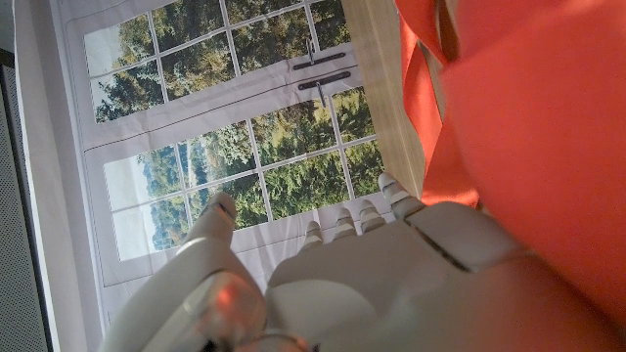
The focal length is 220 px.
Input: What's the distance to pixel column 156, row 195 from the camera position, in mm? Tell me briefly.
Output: That's 545 mm.
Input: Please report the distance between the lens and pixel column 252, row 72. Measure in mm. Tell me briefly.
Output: 526 mm, roughly.
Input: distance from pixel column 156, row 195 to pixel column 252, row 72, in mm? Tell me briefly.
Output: They're about 369 mm apart.
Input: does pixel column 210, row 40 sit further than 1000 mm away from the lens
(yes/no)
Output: no
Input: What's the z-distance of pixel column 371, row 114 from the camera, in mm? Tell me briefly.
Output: Depth: 499 mm.
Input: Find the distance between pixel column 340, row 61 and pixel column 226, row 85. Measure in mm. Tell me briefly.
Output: It comes to 282 mm.
